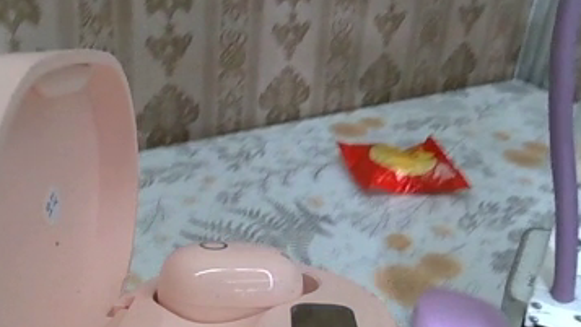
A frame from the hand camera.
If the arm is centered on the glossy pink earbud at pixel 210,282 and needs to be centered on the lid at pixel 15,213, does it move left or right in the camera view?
left
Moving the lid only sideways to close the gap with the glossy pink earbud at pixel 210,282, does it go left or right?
right
